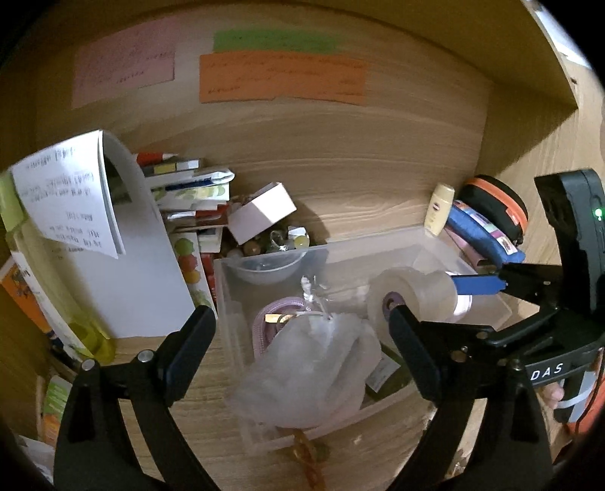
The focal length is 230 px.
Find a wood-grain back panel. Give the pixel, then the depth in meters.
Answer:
[340, 159], 0.301 meters

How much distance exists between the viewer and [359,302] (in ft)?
0.869

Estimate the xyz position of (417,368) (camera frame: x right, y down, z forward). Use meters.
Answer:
(0.046, 0.049, 0.075)

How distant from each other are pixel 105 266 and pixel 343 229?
32.5cm

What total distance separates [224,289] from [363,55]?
32.0cm

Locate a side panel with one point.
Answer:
[537, 125]

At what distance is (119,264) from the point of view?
151 millimetres

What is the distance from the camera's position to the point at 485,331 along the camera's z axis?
88mm

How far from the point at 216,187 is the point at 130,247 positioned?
0.291 ft

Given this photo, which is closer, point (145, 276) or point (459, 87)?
point (145, 276)

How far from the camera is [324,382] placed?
10.3cm

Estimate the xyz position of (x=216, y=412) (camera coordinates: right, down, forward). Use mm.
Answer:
(-74, 144, 152)

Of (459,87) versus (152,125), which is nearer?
(152,125)

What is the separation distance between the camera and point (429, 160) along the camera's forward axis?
345mm

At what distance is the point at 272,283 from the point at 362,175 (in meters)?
0.204

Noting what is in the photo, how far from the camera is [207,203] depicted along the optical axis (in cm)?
16.6

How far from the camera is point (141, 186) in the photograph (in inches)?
4.57

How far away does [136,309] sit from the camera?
0.590ft
